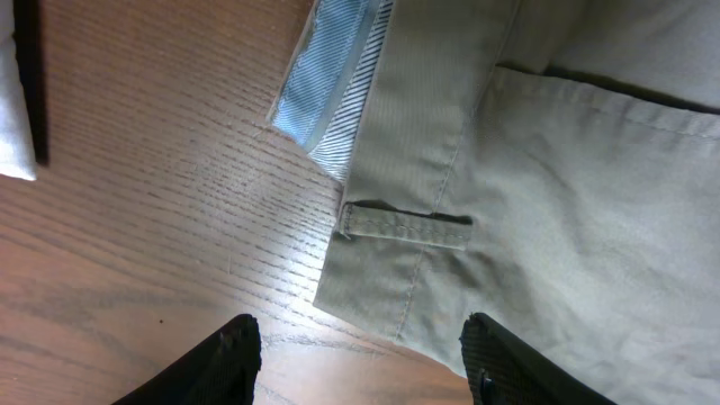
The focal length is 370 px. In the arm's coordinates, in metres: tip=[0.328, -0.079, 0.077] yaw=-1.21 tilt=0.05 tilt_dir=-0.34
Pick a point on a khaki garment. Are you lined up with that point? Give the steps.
Khaki garment: pixel (531, 214)
Going straight down, the gripper lands at: (354, 198)
Error right in the image ≈ 0.088 m
Error up in the image ≈ -0.008 m
Image right, in the arm's axes = (cos(yaw), sin(yaw)) = (cos(-1.21), sin(-1.21)) = (0.353, -0.936)
Image up, in the arm's axes = (-sin(yaw), cos(yaw)) = (0.936, 0.353)
Move = error right * image right + error up * image up = 0.088 * (0.353, -0.936) + (-0.008) * (0.936, 0.353) = (0.024, -0.085) m
New position = tip + move = (0.328, -0.079) + (0.024, -0.085) = (0.352, -0.164) m
Length of the move = sqrt(0.024^2 + (-0.085)^2) = 0.088 m
Lined up (within 0.02 m)? 0.088 >= 0.02, so no
